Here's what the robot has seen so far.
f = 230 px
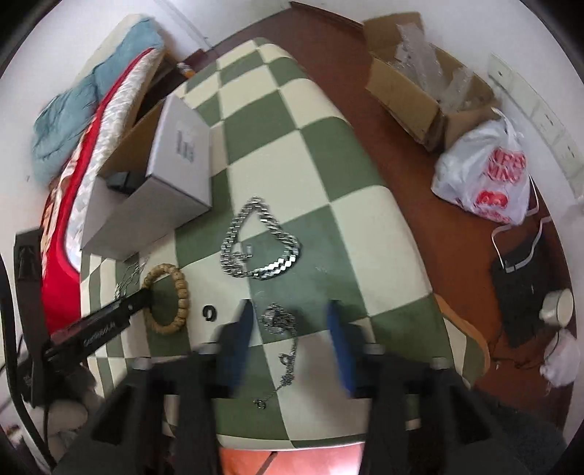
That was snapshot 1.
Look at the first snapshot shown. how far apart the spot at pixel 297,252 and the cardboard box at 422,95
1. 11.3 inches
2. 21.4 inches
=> 2.
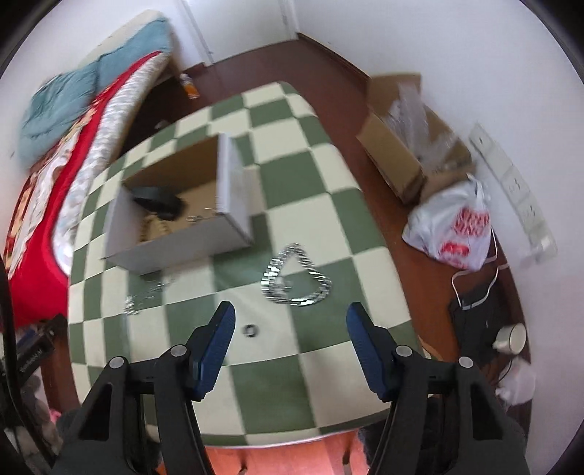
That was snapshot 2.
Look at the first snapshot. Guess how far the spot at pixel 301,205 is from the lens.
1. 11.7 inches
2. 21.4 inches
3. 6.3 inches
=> 3.
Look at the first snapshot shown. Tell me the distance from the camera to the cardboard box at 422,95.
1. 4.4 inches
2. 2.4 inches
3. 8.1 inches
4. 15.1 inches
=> 4.
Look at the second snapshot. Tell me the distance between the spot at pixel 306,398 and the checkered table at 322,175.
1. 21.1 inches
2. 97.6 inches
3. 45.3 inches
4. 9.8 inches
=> 4.
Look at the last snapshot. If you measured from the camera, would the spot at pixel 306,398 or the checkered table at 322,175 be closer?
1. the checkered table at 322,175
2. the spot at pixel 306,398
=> 2.
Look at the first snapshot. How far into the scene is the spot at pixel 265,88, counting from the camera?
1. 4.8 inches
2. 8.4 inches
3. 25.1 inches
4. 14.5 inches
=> 2.
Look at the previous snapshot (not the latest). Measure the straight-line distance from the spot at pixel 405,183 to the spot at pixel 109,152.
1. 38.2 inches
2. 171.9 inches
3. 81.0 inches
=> 1.
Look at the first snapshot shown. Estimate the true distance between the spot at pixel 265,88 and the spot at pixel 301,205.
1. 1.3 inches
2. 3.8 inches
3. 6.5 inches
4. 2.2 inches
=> 3.
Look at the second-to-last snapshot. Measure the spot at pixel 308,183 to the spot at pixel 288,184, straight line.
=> 0.7 inches
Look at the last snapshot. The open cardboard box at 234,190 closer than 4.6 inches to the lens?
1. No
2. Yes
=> 1.
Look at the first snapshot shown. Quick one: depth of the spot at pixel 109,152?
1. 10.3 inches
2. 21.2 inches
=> 2.
